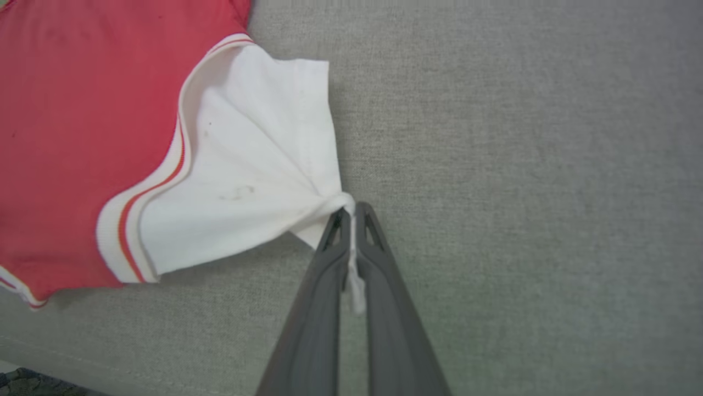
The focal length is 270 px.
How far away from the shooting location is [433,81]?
143mm

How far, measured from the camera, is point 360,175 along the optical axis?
13.8 cm

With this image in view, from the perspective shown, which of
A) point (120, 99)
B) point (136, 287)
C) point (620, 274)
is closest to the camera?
point (620, 274)

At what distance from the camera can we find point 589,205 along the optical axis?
0.122 m

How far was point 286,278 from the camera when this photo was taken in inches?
5.13

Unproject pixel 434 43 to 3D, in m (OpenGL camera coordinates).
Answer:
(0.049, 0.087, -0.151)

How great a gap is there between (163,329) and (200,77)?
5.40 inches

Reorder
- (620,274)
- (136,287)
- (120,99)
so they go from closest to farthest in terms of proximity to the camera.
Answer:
(620,274) < (136,287) < (120,99)

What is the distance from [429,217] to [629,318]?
10.0 cm

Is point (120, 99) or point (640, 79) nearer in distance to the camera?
point (640, 79)

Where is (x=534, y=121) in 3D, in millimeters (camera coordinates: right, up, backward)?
(94, 37, -133)

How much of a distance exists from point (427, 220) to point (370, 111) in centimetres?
6.4

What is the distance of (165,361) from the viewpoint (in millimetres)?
130

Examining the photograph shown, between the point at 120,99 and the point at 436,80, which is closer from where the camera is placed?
the point at 436,80

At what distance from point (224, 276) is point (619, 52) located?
246 millimetres

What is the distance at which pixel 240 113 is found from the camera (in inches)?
5.47

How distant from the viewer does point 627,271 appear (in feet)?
0.382

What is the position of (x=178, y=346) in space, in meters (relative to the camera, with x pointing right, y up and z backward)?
(-0.086, -0.076, -0.131)

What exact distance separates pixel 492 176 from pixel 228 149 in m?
0.133

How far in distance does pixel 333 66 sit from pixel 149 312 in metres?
0.166

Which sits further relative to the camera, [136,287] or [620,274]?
[136,287]

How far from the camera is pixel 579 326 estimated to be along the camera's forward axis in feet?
0.376

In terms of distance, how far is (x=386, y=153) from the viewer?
0.138 meters
